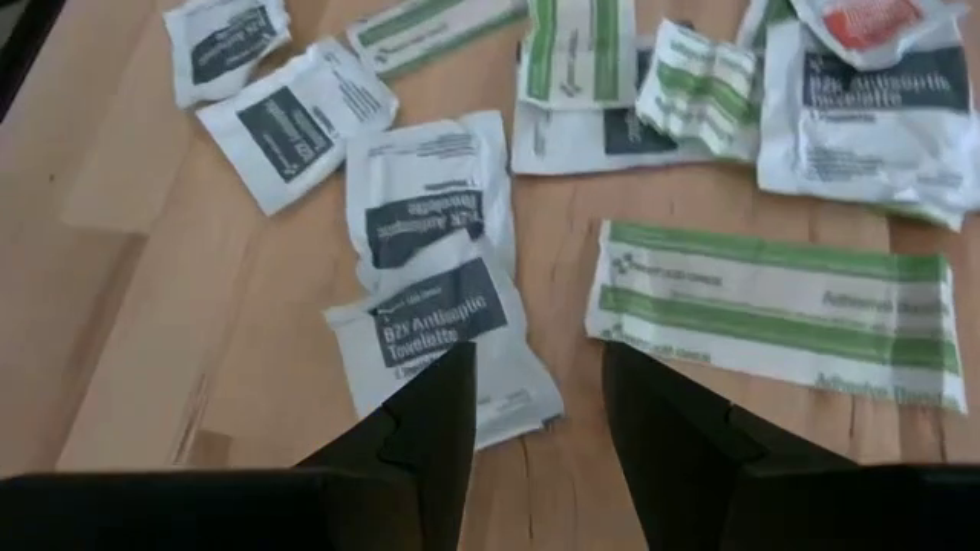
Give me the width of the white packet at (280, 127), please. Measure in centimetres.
Probably around 5.5 centimetres.
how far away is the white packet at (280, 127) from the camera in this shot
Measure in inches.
I'd estimate 6.7 inches.
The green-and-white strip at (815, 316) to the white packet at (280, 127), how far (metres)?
Estimated: 0.170 metres.
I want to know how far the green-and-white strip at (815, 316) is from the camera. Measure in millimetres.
Estimated at 118 millimetres.
